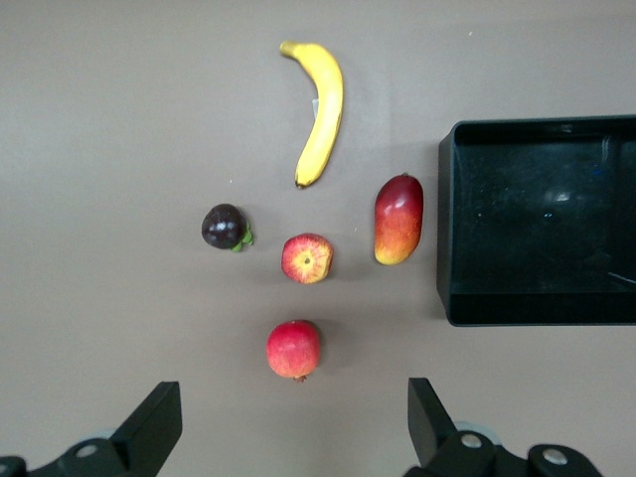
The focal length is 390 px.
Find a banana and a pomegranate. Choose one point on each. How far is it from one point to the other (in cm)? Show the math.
Banana: at (314, 59), depth ≈ 47.8 cm
Pomegranate: at (292, 348), depth ≈ 51.7 cm
Offset in the image plane ≈ 37.2 cm
Depth offset = 51.7 - 47.8 = 3.9 cm
Total distance = √(offset in the image plane² + depth offset²) = √(37.2² + 3.9²) = 37.4 cm
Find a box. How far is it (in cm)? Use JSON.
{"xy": [538, 206], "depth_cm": 52.3}
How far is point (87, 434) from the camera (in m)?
0.64
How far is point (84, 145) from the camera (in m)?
0.55
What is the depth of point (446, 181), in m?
0.46
